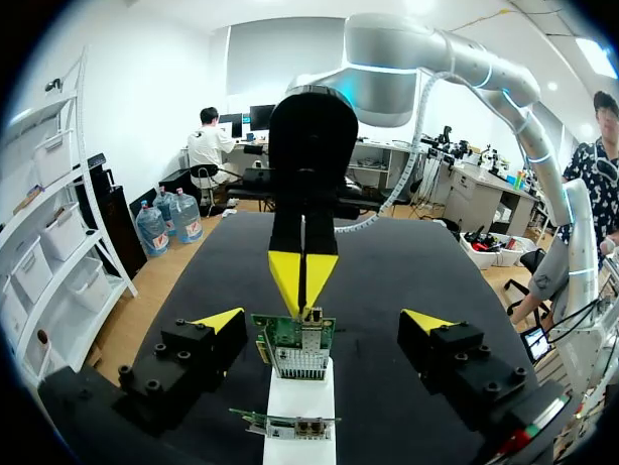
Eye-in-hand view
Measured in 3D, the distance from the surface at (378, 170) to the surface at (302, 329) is 258 cm.
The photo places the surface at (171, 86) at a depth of 168 cm.
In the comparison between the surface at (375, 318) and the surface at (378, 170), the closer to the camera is the surface at (375, 318).
